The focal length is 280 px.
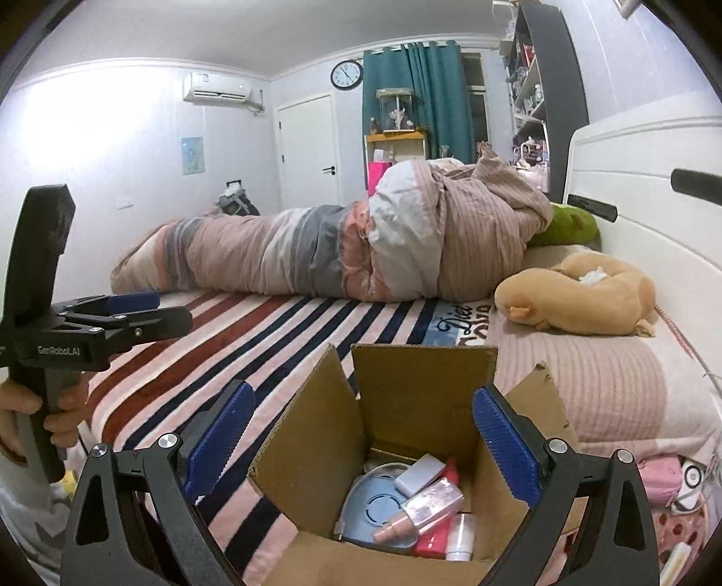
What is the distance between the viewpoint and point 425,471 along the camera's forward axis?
241 mm

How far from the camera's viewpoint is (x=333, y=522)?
0.201 metres

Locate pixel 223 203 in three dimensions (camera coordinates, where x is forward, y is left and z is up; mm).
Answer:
(2242, 1287, 974)

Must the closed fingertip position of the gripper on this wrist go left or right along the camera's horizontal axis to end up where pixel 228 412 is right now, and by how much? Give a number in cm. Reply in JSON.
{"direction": "left", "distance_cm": 4.8}

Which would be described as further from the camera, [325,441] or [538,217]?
[538,217]

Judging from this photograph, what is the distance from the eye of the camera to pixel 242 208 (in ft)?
7.646

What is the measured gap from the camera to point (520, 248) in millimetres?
531

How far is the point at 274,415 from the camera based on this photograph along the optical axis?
0.390m

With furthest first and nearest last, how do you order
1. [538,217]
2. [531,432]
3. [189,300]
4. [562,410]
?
[189,300]
[538,217]
[562,410]
[531,432]

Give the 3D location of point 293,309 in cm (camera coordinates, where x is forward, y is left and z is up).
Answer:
(72.9, 17.8, -0.4)

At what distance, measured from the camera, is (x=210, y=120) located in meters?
2.158

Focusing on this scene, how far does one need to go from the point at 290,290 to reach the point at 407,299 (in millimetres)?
329

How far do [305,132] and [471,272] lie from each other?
328.3 centimetres

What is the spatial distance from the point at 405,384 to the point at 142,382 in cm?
54.5

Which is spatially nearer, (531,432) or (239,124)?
(531,432)

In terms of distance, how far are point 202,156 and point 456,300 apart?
288.5 cm

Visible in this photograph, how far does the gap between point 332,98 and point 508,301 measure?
335.9 centimetres

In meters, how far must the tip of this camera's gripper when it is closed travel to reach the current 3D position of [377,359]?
0.114

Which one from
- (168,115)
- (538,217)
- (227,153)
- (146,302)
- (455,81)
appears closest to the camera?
(146,302)

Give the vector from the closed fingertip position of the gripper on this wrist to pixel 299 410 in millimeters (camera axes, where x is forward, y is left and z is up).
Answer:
(58, 45, -38)

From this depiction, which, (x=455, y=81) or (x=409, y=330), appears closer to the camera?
(x=409, y=330)

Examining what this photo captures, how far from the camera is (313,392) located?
0.208 metres

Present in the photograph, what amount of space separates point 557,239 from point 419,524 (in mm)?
760

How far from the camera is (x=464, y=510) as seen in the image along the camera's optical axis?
0.213m

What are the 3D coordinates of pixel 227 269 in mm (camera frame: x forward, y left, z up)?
(768, 403, 114)

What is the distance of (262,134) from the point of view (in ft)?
9.498

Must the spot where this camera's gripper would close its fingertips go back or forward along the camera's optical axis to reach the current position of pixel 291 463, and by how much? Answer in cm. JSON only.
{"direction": "forward", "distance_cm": 3.4}
